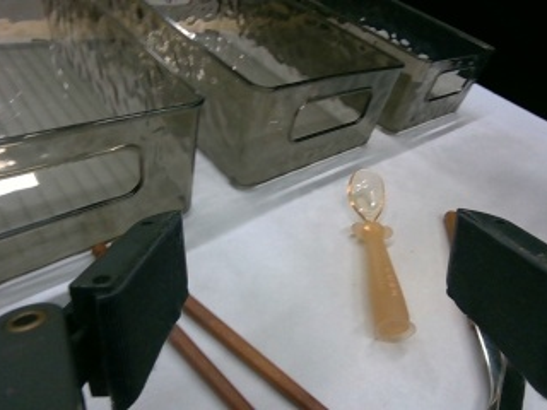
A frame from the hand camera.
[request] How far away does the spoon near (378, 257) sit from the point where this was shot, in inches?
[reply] It's roughly 8.7 inches from the lens.
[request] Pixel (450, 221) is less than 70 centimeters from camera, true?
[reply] yes
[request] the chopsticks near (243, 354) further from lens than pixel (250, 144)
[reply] no
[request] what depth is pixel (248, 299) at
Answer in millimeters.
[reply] The depth is 196 millimeters.
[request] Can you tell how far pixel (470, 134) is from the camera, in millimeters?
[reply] Somewhere near 405 millimeters.
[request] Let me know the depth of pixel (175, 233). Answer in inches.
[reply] Somewhere near 3.7 inches.
